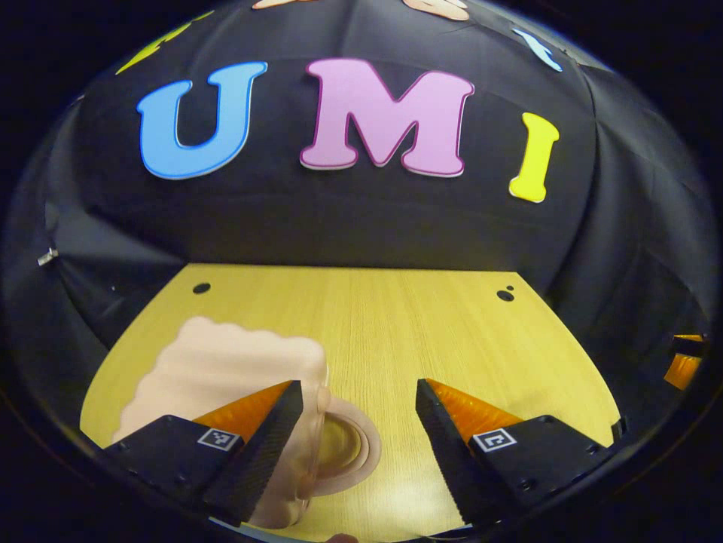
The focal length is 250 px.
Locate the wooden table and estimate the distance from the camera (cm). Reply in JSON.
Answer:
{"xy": [421, 332], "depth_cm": 48.0}

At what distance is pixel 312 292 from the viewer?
1.878 ft

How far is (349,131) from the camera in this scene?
373 mm

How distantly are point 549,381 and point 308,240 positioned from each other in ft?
2.11

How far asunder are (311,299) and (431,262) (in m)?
0.32

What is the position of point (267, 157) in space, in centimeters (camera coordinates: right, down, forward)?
(-18.4, -25.6, 40.1)

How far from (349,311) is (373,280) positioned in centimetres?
12.9

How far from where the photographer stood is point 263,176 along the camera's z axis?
42.8 centimetres

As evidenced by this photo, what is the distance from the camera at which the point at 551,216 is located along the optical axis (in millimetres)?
524

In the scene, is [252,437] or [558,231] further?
[558,231]

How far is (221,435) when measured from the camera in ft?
0.21

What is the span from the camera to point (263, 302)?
1.757 ft

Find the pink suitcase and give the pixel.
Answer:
(218,377)

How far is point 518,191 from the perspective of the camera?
473 millimetres

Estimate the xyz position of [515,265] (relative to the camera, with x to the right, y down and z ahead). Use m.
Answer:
(0.475, -0.024, 0.636)

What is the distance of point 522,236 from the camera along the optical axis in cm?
56.8

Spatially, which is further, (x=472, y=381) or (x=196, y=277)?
(x=196, y=277)

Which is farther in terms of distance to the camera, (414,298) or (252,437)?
(414,298)

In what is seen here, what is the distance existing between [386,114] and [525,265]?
2.066 feet
